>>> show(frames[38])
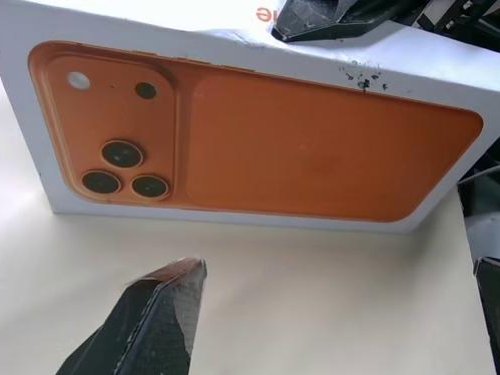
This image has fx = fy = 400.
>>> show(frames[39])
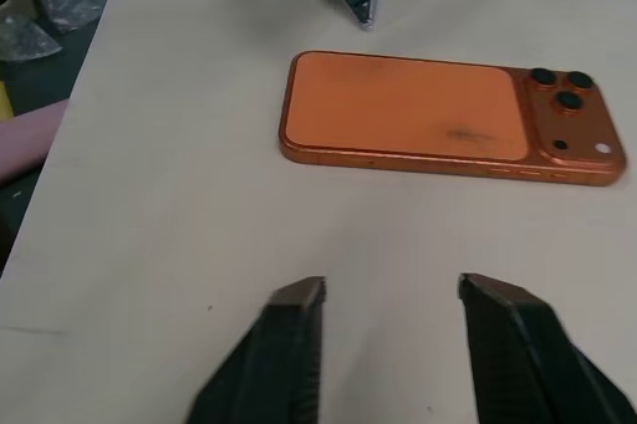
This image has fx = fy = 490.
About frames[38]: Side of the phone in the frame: left.
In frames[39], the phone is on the right.
